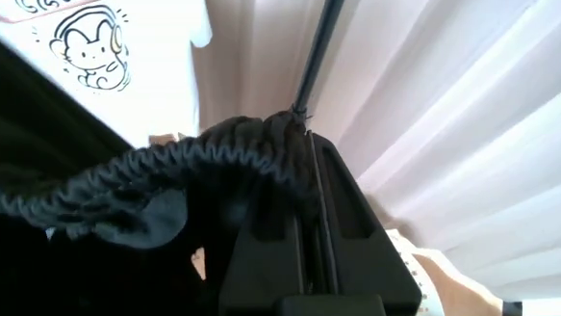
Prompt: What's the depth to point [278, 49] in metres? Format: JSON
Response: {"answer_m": 0.760}

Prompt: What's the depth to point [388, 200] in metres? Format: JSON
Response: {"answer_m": 1.111}

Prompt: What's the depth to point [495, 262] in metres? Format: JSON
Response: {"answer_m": 1.126}

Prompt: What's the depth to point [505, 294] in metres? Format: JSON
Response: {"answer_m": 1.263}

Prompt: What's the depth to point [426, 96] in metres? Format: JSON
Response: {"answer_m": 0.681}

